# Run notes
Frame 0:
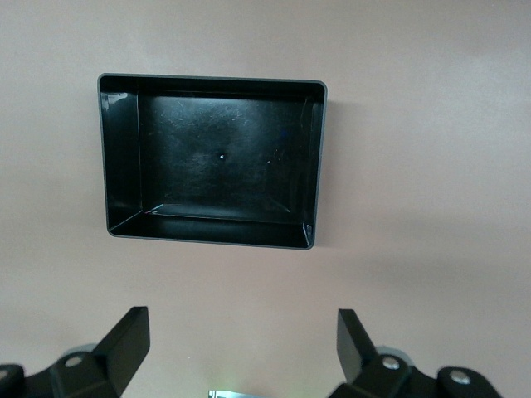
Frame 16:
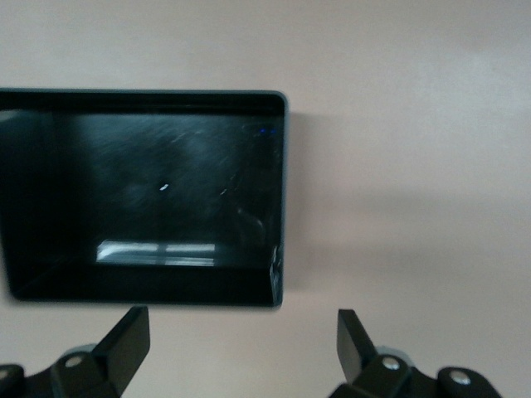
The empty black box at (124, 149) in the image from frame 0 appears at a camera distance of 527 mm.
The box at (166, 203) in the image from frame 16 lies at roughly 438 mm from the camera.
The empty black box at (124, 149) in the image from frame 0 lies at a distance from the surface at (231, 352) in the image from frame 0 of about 435 mm.
